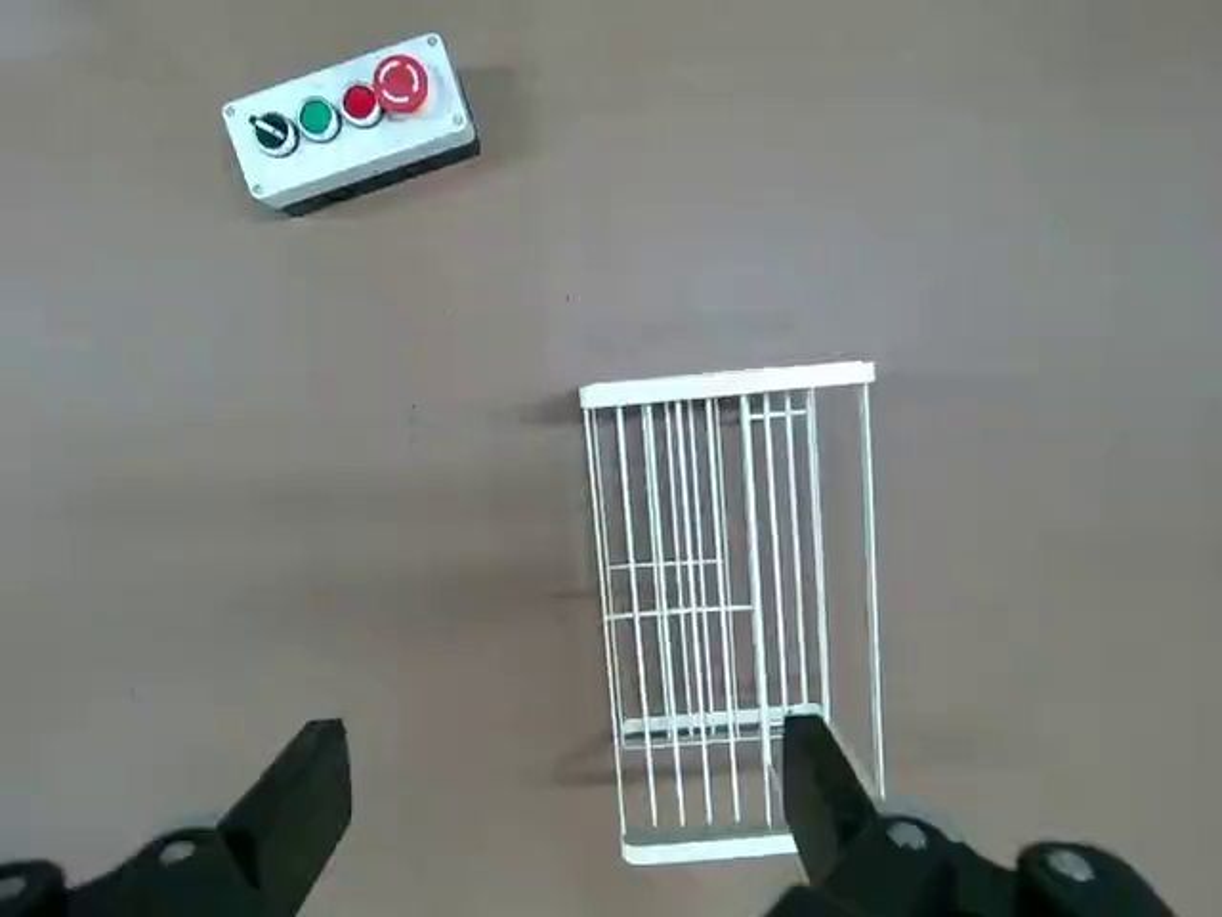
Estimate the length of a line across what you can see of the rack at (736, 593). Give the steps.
Physical size ≈ 23.7 cm
Edge pixels: (601, 625), (877, 604)
Size in the image = √((877 − 601)² + (625 − 604)²) = 277 px
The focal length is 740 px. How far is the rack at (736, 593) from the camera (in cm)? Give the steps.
Depth = focal length × physical size / size in the image = 740 × 23.7 / 277 = 63.3 cm
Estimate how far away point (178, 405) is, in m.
0.622
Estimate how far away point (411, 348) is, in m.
0.614
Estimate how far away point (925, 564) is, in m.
0.630
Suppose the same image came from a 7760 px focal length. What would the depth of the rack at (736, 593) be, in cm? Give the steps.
Depth = focal length × physical size / size in the image = 7760 × 23.7 / 277 = 663.9 cm
